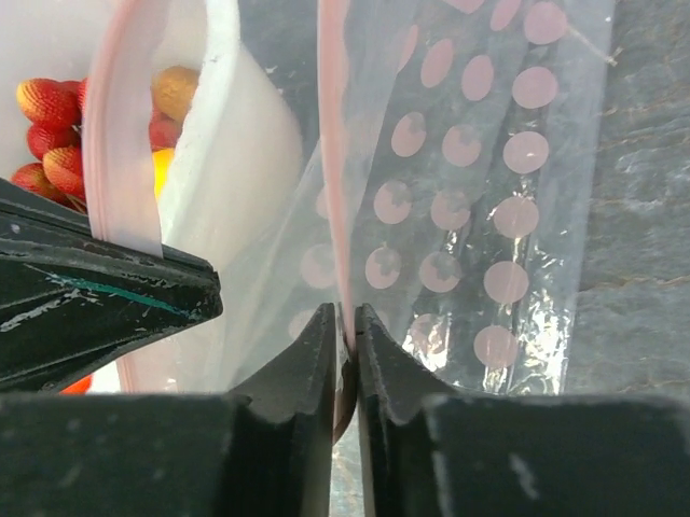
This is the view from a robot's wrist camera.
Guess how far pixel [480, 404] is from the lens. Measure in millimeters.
The depth is 34 millimeters.
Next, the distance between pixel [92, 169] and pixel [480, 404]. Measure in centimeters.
Close to 10.7 centimeters.
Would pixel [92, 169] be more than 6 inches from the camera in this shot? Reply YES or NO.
NO
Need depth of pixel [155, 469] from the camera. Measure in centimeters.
About 3.1 centimeters.
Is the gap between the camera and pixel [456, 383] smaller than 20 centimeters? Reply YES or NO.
NO
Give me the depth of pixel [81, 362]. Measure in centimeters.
I'd estimate 12.1 centimeters.
